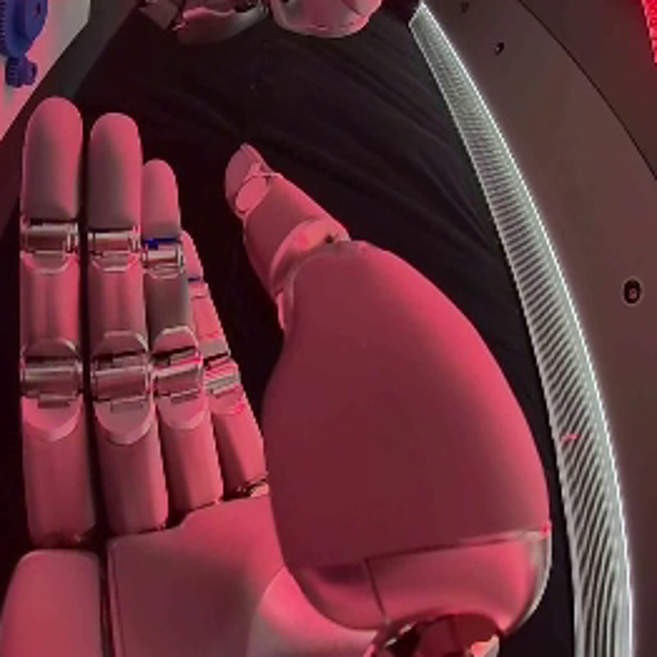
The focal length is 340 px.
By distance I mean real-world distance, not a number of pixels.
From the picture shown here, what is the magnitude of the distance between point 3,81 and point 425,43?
113.48 inches

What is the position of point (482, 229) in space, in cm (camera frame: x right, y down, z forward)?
(78.4, -38.5, 159.0)

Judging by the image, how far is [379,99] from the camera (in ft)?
4.987

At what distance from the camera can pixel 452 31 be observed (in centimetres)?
207.7

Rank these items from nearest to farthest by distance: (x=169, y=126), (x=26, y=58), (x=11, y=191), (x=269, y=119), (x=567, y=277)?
1. (x=26, y=58)
2. (x=11, y=191)
3. (x=169, y=126)
4. (x=269, y=119)
5. (x=567, y=277)

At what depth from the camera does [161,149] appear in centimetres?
78.3

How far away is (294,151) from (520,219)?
47.25 inches

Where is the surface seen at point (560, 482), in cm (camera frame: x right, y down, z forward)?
(96.6, 51.2, 118.4)

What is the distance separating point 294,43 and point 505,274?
4.370ft

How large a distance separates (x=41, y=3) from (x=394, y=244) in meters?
1.130

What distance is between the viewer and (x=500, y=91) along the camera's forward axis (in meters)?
1.702

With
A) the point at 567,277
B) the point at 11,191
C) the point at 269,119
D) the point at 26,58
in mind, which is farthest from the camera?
the point at 567,277

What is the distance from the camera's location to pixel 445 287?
49.13 inches

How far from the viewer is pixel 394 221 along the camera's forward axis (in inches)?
48.05

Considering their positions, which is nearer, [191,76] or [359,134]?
[191,76]

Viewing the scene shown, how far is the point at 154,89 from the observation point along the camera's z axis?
32.75 inches

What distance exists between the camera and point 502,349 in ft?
4.355

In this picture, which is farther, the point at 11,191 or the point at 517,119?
the point at 517,119

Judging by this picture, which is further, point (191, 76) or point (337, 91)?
point (337, 91)

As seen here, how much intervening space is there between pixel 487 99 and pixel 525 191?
2.005ft

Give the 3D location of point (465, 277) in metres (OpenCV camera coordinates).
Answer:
(0.573, -0.164, 1.353)

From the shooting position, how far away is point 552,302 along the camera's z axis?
4.493ft

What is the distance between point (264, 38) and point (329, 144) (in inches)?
20.50
